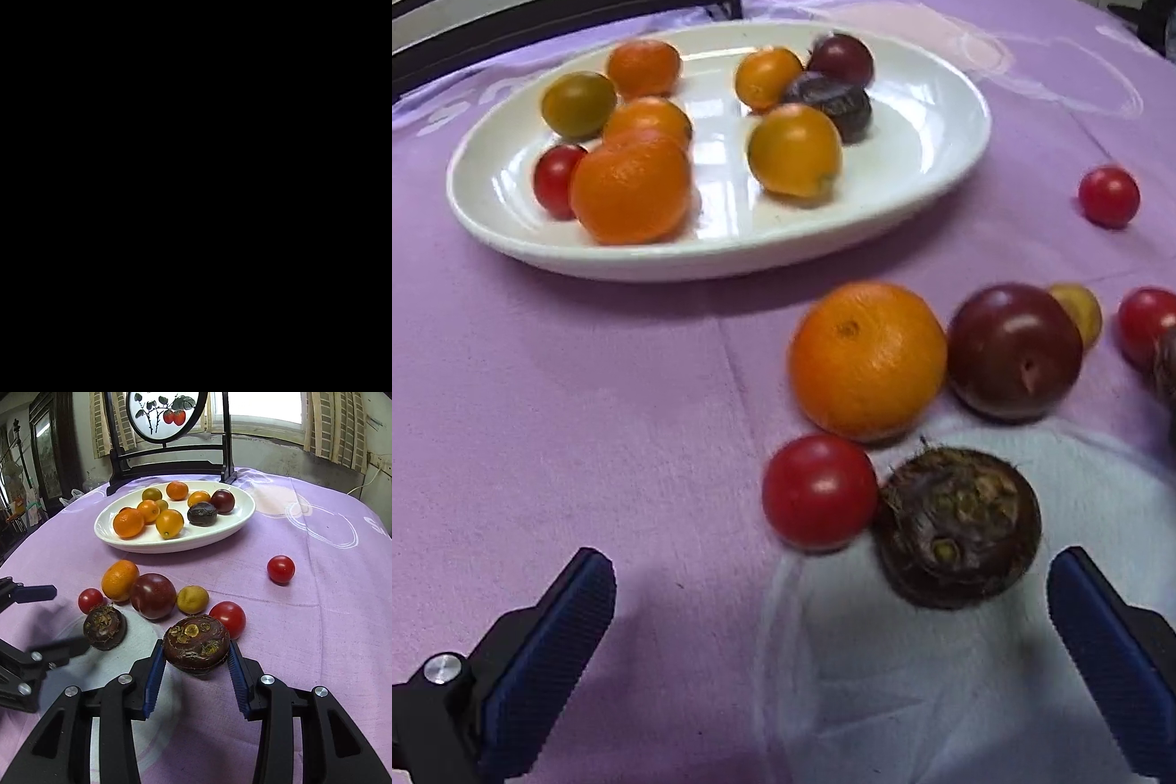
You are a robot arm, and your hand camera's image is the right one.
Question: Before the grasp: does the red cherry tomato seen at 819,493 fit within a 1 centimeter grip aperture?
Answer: no

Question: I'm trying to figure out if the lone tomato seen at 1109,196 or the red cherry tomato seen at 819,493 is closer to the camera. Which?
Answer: the red cherry tomato

